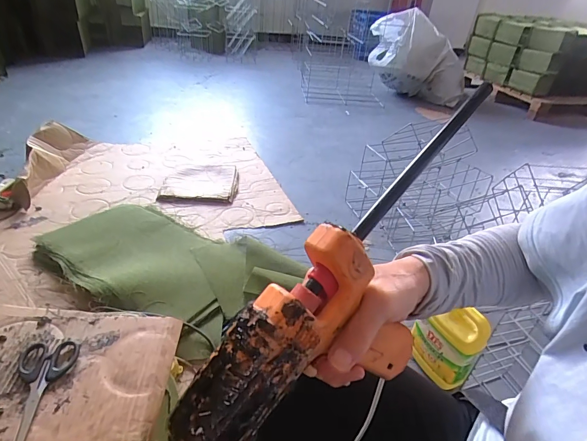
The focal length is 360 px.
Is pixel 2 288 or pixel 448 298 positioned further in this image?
pixel 2 288

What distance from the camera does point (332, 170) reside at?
64.81 inches

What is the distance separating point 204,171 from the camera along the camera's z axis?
5.029 feet

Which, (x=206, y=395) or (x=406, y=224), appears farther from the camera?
(x=406, y=224)

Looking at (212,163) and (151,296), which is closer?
(151,296)

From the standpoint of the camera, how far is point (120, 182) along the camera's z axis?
4.703 ft

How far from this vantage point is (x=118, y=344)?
0.475 m

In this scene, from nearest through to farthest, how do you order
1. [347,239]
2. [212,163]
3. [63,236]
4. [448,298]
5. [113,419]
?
[347,239], [448,298], [113,419], [63,236], [212,163]

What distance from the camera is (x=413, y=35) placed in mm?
2467

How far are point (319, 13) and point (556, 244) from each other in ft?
8.822

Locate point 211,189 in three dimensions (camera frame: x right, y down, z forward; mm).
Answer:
(-319, -120, 1417)

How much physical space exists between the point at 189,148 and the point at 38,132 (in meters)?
0.593

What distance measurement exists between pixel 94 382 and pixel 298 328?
13.90 inches

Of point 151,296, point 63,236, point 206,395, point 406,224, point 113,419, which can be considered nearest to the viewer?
point 206,395

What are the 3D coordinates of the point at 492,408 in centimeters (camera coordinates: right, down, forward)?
(21.3, 20.1, 38.9)

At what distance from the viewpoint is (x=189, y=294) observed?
936mm

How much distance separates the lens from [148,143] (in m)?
1.748

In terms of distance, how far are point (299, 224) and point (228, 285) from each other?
0.408 meters

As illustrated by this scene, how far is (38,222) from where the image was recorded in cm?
119.8

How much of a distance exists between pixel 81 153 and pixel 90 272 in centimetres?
82.2

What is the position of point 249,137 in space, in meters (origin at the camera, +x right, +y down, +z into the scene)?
(-0.231, -0.429, 1.892)

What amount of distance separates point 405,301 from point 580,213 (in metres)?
0.164

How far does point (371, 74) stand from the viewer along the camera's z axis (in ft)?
8.927
